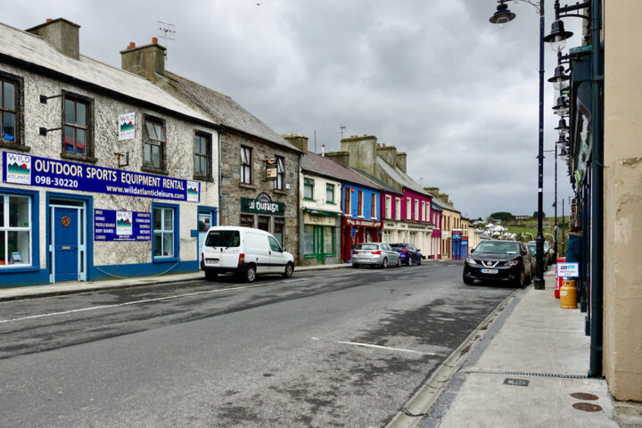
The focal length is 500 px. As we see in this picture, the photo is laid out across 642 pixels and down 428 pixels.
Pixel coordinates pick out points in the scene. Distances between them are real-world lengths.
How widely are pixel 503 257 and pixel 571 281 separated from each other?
5871mm

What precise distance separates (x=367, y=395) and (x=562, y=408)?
1739 mm

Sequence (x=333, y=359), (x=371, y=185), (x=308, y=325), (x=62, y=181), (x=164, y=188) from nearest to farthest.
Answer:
1. (x=333, y=359)
2. (x=308, y=325)
3. (x=62, y=181)
4. (x=164, y=188)
5. (x=371, y=185)

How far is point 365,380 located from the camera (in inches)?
213

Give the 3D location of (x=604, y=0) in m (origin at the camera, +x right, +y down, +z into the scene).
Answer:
(2.84, -2.14, 4.96)

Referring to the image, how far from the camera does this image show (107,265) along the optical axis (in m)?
17.0

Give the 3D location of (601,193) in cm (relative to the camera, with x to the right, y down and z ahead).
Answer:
(281, -20, 496)

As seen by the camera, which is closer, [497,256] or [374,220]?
[497,256]

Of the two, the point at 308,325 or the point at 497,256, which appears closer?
the point at 308,325

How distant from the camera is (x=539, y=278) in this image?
49.4 feet

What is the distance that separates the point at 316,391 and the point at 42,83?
1456 cm

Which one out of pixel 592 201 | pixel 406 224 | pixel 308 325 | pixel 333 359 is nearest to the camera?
pixel 592 201

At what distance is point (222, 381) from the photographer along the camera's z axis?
5168 millimetres

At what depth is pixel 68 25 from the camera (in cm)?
1838

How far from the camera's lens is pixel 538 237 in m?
15.8

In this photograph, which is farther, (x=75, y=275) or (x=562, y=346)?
(x=75, y=275)

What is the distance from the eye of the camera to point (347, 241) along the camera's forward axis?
35.4 metres

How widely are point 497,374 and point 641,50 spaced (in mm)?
3475

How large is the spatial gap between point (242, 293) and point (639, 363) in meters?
10.3

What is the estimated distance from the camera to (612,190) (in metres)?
4.43

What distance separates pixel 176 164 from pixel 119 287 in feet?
22.2

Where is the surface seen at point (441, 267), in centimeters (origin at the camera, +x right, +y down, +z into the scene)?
(740, 325, 3034)

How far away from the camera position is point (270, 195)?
26359mm
